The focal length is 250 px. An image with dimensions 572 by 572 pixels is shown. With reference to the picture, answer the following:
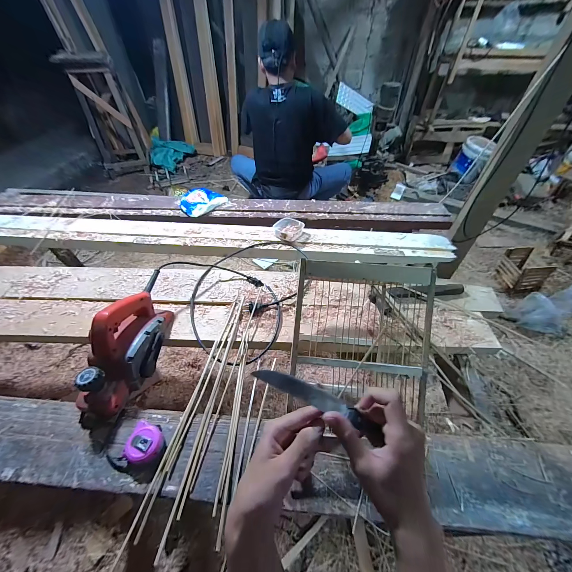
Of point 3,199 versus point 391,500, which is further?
point 3,199

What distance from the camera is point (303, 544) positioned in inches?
28.45

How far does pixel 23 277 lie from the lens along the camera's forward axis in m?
0.759

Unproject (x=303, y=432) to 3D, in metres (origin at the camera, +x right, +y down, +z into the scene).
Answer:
(0.019, 0.162, 0.271)

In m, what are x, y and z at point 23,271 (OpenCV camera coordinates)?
(-0.817, -0.045, 0.765)

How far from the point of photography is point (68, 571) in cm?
70.2

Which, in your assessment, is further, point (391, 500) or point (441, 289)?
point (441, 289)

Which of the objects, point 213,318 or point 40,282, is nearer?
point 213,318

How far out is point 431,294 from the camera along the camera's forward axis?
15.34 inches

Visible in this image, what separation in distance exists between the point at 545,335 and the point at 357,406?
1.611 metres

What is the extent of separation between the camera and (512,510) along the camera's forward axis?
39.5 centimetres

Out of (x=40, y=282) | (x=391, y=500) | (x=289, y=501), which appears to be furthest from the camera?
(x=40, y=282)

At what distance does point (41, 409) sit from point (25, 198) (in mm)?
1116

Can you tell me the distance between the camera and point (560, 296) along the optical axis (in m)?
1.233

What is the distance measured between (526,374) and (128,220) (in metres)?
1.853

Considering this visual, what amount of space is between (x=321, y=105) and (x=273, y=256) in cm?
94.1

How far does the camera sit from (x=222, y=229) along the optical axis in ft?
2.990

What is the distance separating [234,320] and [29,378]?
0.972 metres

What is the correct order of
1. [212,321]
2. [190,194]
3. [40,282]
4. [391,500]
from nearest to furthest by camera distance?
1. [391,500]
2. [212,321]
3. [40,282]
4. [190,194]

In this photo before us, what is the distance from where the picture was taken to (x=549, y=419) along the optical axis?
100.2 cm

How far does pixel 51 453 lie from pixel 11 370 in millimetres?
929

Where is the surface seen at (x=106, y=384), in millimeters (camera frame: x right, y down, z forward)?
(-344, 189, 469)

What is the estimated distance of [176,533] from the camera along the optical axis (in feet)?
2.456
